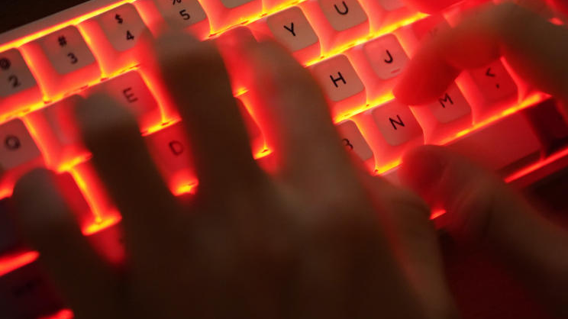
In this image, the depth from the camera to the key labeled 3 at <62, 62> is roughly 27.8 centimeters.
